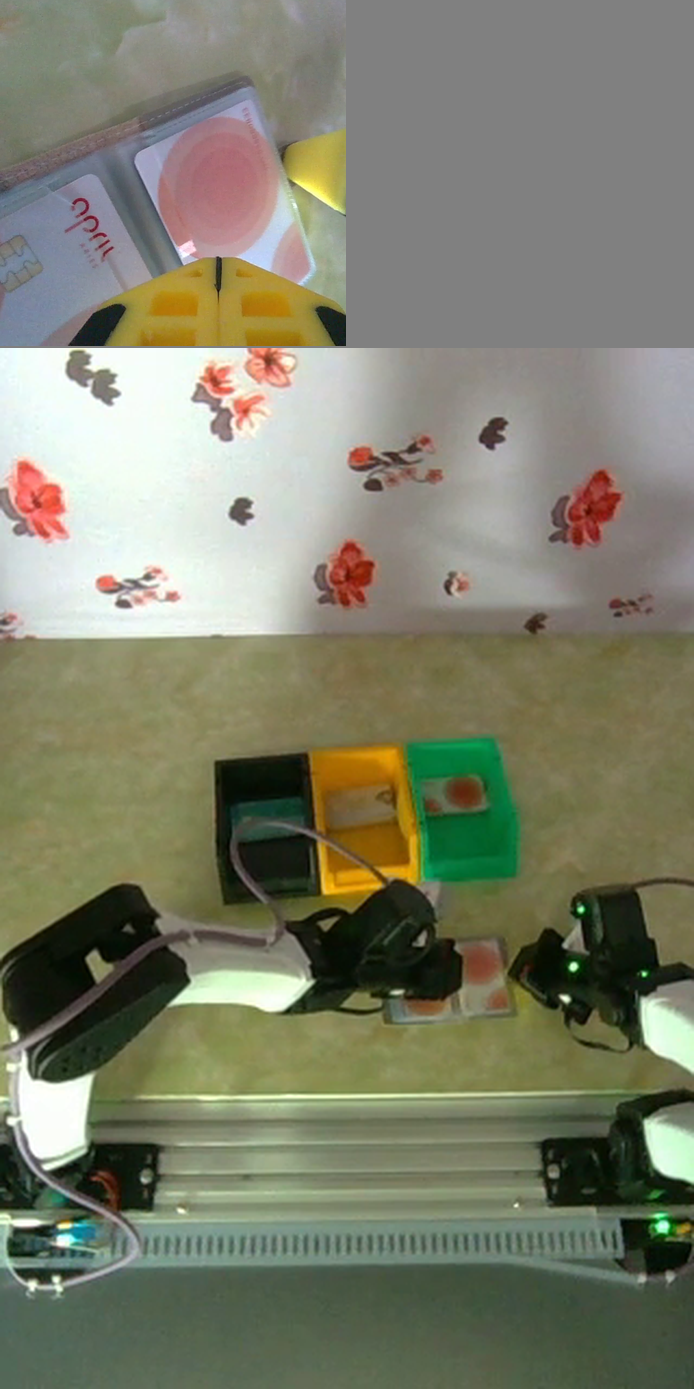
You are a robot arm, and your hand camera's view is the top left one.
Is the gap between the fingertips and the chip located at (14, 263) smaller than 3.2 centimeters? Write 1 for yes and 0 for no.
0
